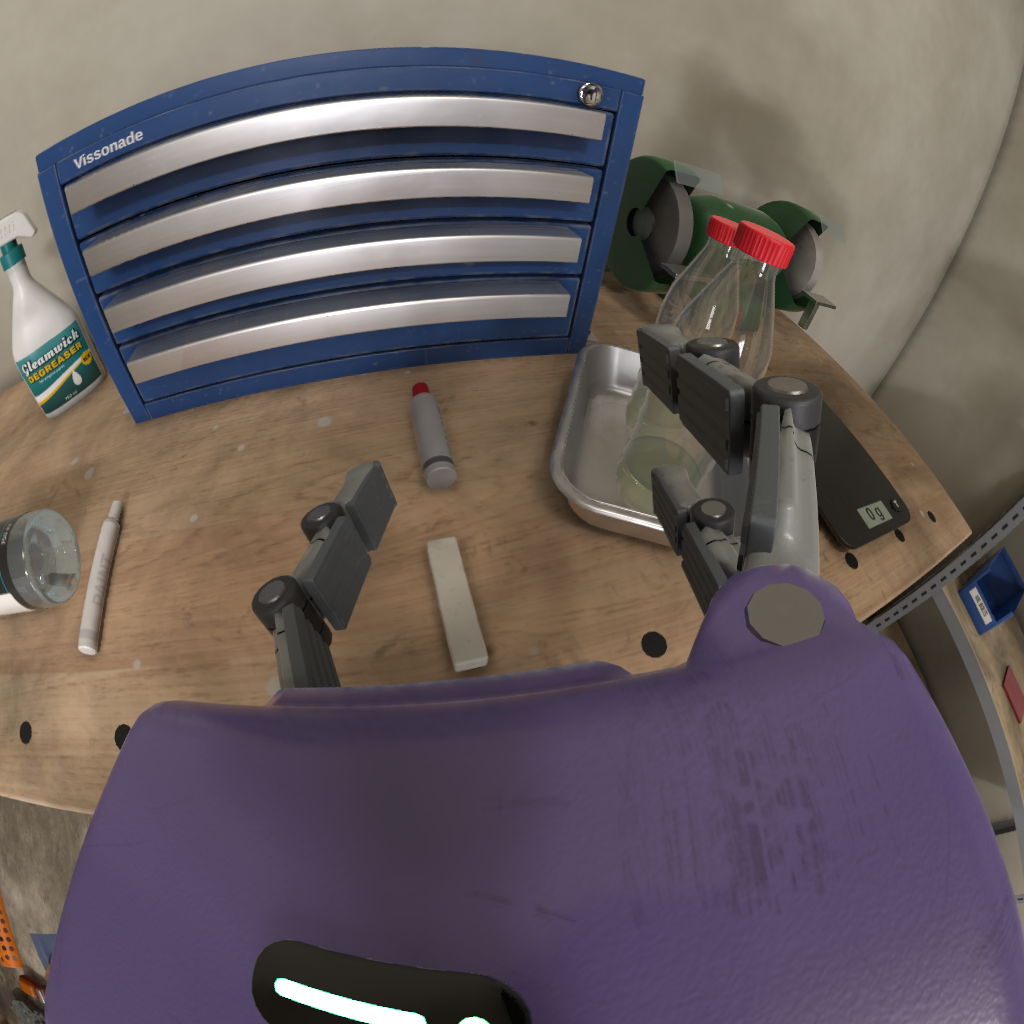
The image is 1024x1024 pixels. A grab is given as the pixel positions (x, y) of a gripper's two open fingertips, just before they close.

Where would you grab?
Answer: [[401, 439], [456, 431]]

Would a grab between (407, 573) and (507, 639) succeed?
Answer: Yes

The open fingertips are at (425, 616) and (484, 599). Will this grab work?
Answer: Yes

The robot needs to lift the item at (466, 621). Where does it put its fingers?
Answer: [[421, 611], [487, 598]]

